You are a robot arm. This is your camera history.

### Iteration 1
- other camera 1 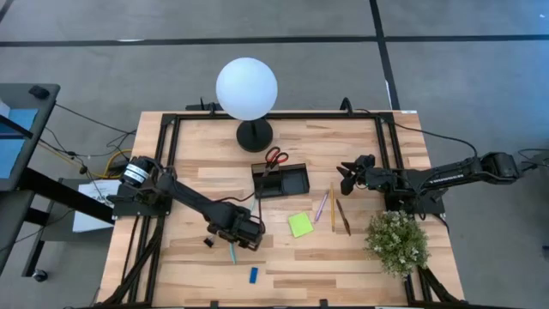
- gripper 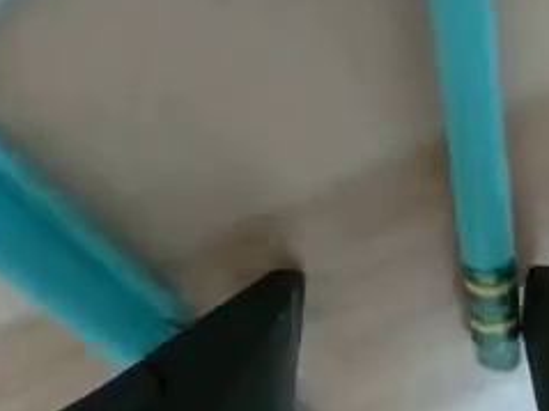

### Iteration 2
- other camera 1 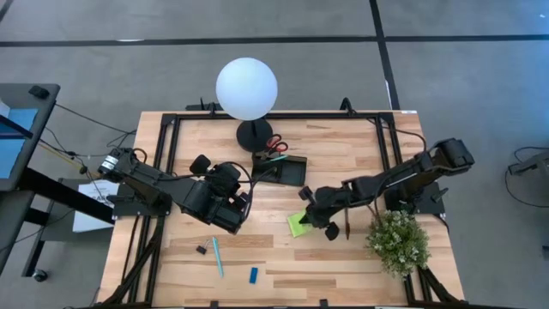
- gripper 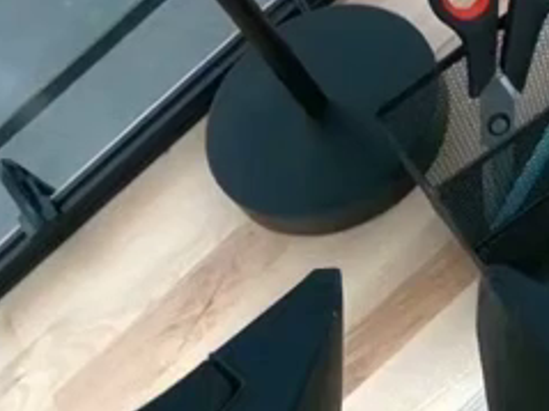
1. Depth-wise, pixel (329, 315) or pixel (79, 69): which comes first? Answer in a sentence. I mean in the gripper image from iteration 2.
It looks like pixel (329, 315) is nearer.
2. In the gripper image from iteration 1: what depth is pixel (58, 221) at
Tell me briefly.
Roughly 106 mm.
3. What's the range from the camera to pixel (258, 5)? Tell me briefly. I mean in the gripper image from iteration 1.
Roughly 91 mm.
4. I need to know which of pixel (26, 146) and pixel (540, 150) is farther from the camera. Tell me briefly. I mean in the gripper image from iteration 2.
Pixel (26, 146).
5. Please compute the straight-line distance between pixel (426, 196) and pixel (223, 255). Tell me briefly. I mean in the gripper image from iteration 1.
Around 30 mm.
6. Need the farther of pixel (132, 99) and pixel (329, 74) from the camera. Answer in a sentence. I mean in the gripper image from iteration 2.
The more distant is pixel (132, 99).
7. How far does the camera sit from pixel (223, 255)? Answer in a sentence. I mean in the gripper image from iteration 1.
I'd say 109 mm.
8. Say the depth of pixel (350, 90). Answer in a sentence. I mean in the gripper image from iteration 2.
It's about 439 mm away.
